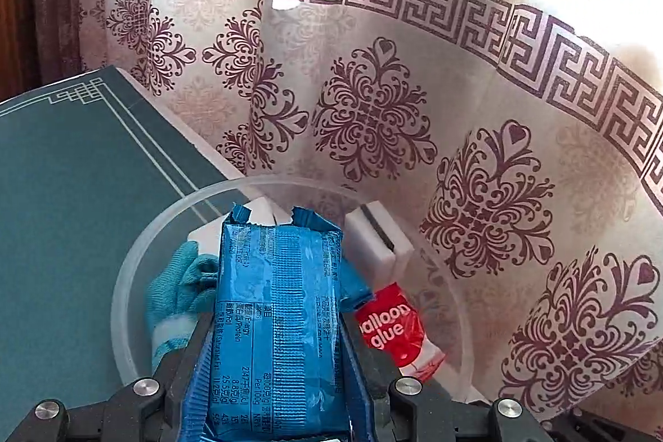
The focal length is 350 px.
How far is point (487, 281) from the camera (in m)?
0.25
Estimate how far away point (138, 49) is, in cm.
56.5
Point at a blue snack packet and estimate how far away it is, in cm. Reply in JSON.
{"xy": [276, 379], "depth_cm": 9.8}
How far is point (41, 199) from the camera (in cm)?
25.5
